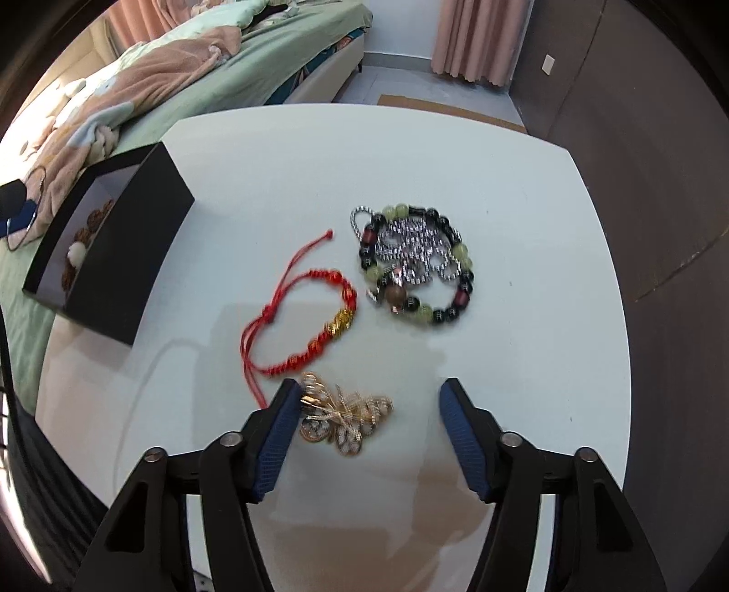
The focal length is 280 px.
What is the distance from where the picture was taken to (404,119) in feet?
0.659

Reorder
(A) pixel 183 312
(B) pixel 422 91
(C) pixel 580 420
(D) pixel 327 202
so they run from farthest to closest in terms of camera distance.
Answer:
(B) pixel 422 91 → (D) pixel 327 202 → (A) pixel 183 312 → (C) pixel 580 420

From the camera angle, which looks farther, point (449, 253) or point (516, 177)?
point (516, 177)

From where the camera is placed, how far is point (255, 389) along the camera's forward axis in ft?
0.400

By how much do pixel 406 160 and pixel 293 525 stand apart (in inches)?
9.03

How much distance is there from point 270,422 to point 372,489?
5.7 centimetres

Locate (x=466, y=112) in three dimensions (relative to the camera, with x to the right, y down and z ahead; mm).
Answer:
(431, -883, 950)

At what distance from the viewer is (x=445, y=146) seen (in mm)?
186

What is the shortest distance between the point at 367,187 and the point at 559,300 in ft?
0.450

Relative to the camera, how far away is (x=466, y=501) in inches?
4.04

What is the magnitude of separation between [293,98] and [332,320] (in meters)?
0.693

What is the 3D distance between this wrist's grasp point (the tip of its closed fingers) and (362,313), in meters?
0.037

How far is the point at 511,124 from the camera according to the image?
93.7 centimetres

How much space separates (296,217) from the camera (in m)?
0.159

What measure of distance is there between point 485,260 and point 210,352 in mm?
157

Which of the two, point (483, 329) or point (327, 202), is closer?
point (483, 329)

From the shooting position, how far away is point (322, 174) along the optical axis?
173mm

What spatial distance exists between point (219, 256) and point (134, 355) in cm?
8.3

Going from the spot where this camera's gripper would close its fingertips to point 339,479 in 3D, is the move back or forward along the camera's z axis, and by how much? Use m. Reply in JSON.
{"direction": "back", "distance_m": 0.022}

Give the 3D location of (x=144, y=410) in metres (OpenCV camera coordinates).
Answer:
(-0.126, 0.055, 0.113)

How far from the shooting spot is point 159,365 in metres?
0.124

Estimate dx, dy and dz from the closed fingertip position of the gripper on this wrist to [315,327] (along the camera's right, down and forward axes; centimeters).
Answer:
(-2.6, -3.0, 0.5)

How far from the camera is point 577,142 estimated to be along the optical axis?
0.557 meters

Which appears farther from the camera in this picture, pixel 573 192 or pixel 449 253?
pixel 573 192

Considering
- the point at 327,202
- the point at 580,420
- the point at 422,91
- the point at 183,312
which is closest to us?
the point at 580,420

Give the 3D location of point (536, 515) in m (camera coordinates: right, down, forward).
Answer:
(0.038, 0.046, 0.043)

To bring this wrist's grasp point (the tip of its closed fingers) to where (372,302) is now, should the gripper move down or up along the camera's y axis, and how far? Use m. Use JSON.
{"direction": "up", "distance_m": 0.042}
